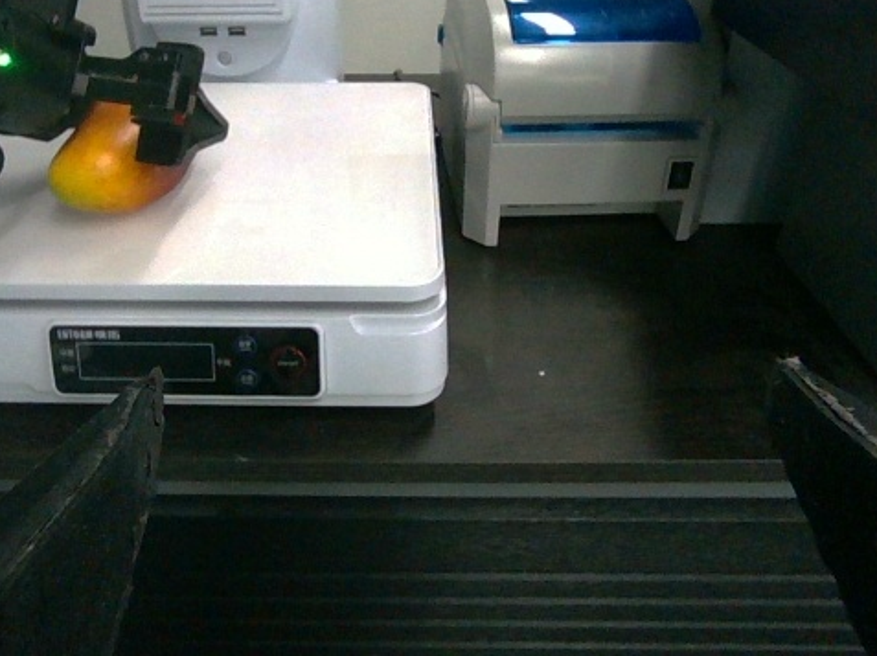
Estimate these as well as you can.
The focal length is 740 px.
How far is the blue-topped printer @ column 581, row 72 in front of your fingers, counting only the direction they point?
about 38.8 centimetres
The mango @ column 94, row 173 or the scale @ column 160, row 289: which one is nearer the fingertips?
the scale
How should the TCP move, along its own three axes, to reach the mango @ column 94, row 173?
16.2 centimetres to the left; 9.2 centimetres down; 25.9 centimetres forward
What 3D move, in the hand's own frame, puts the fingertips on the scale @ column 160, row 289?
12.0 centimetres to the left; 12.9 centimetres down; 21.0 centimetres forward
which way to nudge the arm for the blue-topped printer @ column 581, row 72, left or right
right
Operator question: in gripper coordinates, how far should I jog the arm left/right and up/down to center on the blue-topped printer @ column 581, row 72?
10.8 centimetres to the right; 8.0 centimetres down
